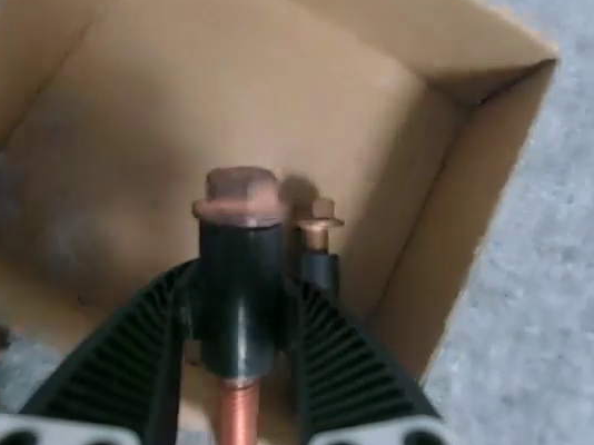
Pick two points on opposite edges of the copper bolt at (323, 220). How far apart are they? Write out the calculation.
True size ≈ 1.7 cm
Edge pixels: (305, 244), (334, 208)
Size in the image = sqrt((334 - 305)^2 + (244 - 208)^2) = 46 px
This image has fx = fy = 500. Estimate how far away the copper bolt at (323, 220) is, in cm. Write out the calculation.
Depth = focal length * true size / size in the image = 500 * 1.7 / 46 = 18.5 cm
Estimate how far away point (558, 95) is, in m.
0.228
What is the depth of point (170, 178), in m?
0.193
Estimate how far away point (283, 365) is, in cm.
18.6
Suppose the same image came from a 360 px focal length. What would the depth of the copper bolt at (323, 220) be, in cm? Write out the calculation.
Depth = focal length * true size / size in the image = 360 * 1.7 / 46 = 13.3 cm
